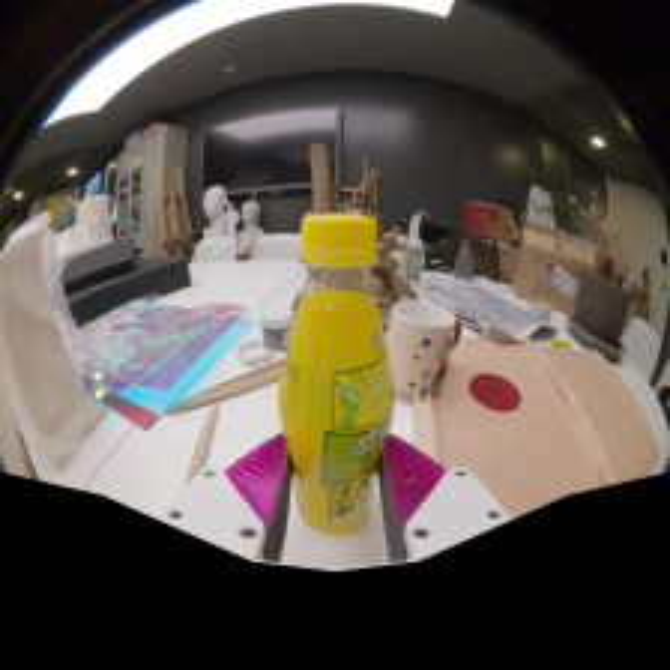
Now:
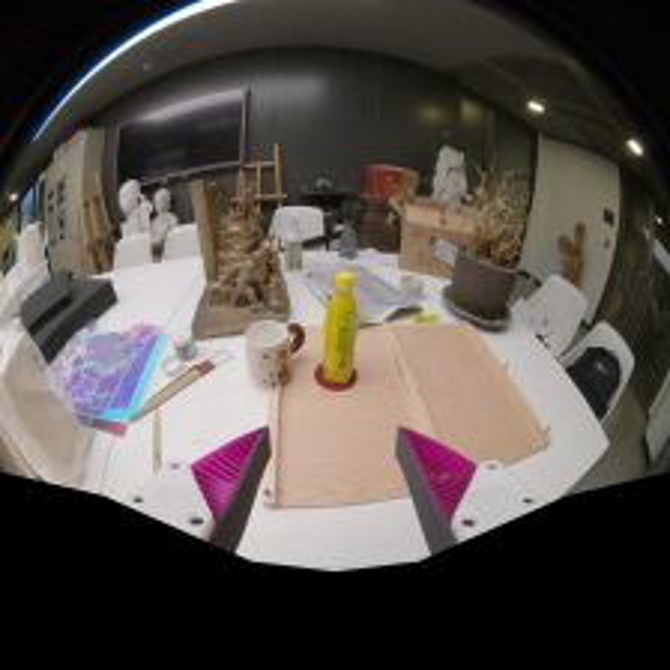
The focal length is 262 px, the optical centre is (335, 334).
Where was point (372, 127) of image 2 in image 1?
[461, 162]
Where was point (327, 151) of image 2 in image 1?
[419, 183]
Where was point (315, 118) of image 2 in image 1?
[406, 148]
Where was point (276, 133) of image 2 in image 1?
[368, 160]
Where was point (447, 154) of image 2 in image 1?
[536, 192]
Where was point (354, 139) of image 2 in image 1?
[444, 173]
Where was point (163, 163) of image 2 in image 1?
[251, 175]
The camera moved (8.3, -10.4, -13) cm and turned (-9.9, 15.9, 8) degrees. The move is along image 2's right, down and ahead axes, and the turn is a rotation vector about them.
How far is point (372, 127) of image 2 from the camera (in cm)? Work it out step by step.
Match in image 1: (461, 162)
Lens distortion: too large to triangulate
Depth: about 215.3 cm
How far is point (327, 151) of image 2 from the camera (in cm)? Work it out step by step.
Match in image 1: (419, 183)
Lens distortion: too large to triangulate
Depth: about 227.5 cm
